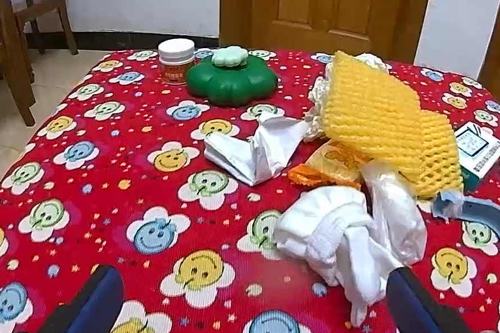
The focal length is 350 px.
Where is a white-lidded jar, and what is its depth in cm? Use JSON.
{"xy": [178, 51], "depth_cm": 34.8}
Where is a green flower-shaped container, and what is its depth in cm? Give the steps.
Location: (240, 84)
Edges: (186, 83), (277, 78)
Size in the image = √((277 − 186)² + (83 − 78)²) = 91 px
Physical size ≈ 9.4 cm
Distance from the camera = focal length × physical size / size in the image = 350 × 9.4 / 91 = 36.2 cm
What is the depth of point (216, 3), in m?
1.57
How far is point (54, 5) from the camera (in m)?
1.57
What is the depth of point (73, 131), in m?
0.29
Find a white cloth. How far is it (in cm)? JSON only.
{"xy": [256, 160], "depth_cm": 23.7}
